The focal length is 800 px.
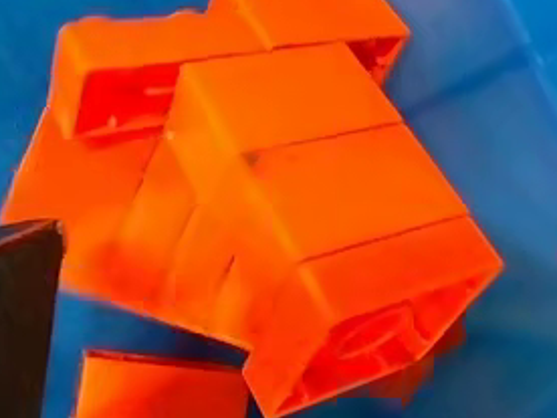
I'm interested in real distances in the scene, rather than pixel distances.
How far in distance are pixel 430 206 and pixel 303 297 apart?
27 millimetres

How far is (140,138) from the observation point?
12.3 cm

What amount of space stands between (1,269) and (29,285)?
1.2cm

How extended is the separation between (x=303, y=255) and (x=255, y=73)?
0.107 feet

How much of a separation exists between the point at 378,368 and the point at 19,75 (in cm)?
9.5

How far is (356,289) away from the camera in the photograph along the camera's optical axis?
0.103m

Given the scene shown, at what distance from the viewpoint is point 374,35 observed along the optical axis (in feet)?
0.465

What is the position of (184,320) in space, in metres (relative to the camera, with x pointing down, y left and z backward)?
(0.017, 0.015, -0.125)

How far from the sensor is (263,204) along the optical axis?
107 mm

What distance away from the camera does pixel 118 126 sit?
0.118m

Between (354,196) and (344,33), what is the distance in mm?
37

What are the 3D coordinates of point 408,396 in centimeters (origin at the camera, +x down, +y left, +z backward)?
(3.3, -2.3, -14.1)

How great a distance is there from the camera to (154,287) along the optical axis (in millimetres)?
127

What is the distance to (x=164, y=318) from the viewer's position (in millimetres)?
127

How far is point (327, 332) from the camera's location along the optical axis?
3.94 inches

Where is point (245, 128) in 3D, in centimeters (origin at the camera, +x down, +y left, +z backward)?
(-1.1, 0.5, -11.3)

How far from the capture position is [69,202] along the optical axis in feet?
0.411
